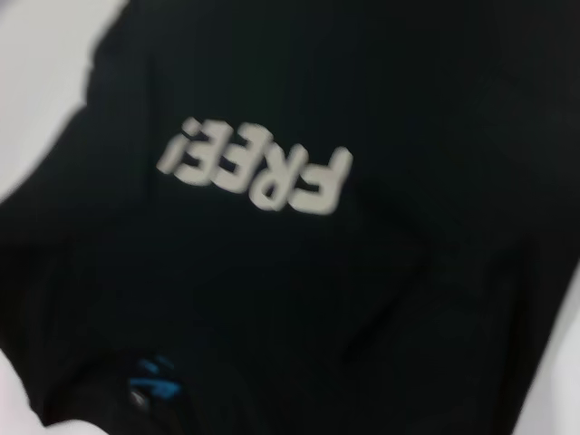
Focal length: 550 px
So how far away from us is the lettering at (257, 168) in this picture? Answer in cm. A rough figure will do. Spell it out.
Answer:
forty-one centimetres
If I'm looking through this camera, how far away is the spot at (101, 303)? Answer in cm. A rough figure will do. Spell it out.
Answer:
forty-three centimetres
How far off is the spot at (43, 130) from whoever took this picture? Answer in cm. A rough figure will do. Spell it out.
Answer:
fifty-nine centimetres
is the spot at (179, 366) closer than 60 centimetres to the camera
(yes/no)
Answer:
yes
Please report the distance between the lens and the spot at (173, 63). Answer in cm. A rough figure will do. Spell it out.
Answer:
fifty-one centimetres
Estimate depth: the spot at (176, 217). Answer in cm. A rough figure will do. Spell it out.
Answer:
forty-three centimetres
